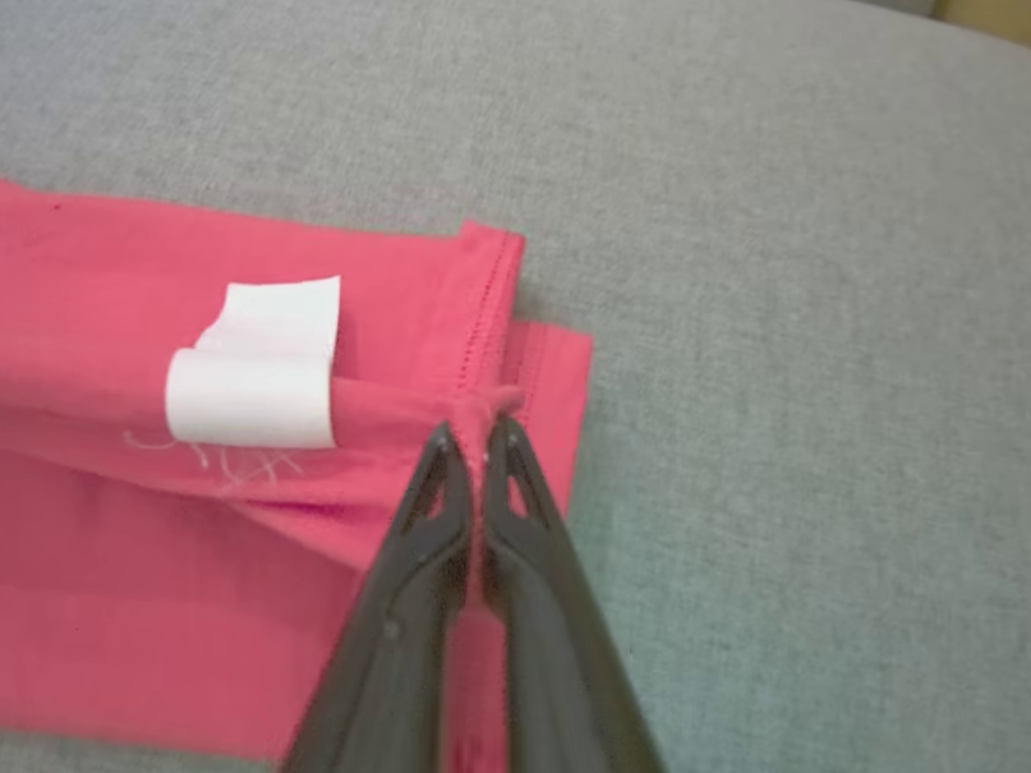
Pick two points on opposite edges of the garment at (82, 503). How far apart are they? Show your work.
Real size ≈ 12.8 cm
Opposite edges: (52, 730), (124, 200)
Size in the image = √((124 - 52)² + (730 - 200)²) = 535 px
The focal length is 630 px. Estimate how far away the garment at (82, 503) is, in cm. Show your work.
Distance = focal length × real size / size in the image = 630 × 12.8 / 535 = 15.1 cm
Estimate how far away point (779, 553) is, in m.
0.161
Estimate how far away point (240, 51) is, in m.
0.215
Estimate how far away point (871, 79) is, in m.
0.233
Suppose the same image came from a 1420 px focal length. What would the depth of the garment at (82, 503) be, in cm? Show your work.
Distance = focal length × real size / size in the image = 1420 × 12.8 / 535 = 34.0 cm
